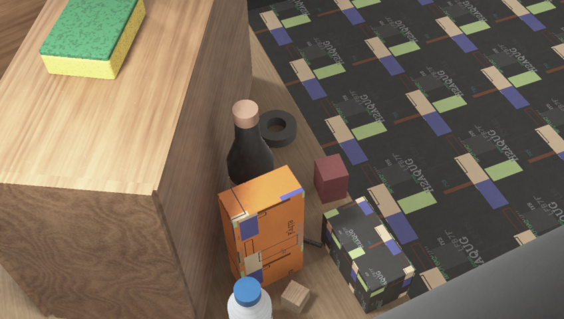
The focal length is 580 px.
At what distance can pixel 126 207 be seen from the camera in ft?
1.685

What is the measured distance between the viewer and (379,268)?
709mm

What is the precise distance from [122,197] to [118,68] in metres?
0.154

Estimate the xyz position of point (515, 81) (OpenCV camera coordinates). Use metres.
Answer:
(0.919, -0.308, 2.267)

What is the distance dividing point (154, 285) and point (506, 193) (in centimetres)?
158.2

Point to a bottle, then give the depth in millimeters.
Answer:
(249,300), 616 millimeters

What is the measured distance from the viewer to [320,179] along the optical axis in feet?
2.701

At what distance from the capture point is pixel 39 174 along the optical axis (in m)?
0.509

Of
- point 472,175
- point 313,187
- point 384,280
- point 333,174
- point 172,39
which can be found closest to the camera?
point 172,39

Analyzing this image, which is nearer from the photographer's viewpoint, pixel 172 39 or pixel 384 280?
pixel 172 39

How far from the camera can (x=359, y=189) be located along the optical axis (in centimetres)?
195.7

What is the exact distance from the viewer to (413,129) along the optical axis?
2121mm

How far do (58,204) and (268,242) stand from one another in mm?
258

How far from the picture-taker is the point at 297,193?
641 mm

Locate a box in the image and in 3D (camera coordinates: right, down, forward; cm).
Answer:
(265, 226), at (-1.9, 7.6, 65.8)

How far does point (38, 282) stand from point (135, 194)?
0.259 meters

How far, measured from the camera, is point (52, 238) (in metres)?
0.577

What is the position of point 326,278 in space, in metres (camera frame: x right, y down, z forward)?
(0.060, 0.162, 0.779)

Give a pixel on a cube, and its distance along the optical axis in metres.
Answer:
(294,296), 0.734 metres

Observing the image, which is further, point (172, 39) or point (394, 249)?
point (394, 249)
